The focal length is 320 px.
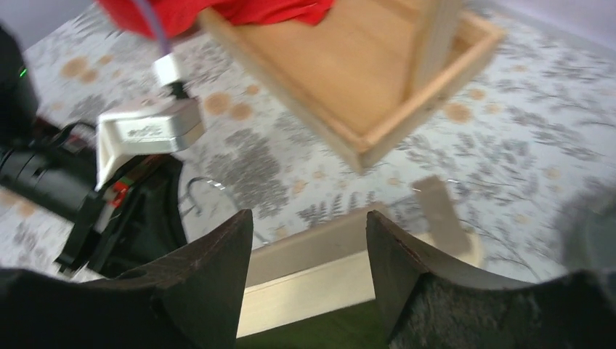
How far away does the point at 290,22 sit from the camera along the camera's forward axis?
0.485 m

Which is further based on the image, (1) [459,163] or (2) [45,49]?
(2) [45,49]

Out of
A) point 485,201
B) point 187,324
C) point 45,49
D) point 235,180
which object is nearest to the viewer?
point 187,324

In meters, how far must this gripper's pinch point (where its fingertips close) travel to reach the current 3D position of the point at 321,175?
0.232

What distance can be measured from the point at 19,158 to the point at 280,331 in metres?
0.250

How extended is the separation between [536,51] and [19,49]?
1.724 feet

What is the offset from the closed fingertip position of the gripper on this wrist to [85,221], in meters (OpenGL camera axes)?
(-0.151, -0.012, -0.061)

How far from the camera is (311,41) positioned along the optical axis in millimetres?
464

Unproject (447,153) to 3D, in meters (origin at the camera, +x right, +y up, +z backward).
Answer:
(0.161, 0.030, -0.370)

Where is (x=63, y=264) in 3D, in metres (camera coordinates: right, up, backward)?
(-0.175, -0.061, -0.221)

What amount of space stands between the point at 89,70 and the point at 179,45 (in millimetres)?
155

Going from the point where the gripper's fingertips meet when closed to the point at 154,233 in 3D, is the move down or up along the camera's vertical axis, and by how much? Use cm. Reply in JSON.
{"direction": "down", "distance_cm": 2.3}

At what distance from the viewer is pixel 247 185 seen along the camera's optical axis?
0.388 meters

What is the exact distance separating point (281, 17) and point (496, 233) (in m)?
0.414

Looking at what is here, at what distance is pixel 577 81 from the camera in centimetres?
38.6

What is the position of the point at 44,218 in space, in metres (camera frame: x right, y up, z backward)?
(-0.347, -0.052, -0.406)

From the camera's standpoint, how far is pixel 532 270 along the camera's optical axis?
30.9 cm

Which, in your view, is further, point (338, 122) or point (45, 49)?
point (45, 49)

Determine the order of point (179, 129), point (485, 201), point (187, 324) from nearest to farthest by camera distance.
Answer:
point (187, 324), point (179, 129), point (485, 201)

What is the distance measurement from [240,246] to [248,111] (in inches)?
13.34

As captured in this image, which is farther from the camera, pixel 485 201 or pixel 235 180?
pixel 235 180

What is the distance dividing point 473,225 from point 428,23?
0.679 feet

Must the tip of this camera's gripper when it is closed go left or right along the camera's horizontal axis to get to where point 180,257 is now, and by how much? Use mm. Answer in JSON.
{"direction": "left", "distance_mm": 36}

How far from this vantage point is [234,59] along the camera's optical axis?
18.66 inches

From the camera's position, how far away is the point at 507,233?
1.068ft

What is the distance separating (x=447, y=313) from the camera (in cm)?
6.0

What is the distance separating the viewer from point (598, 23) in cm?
40.1
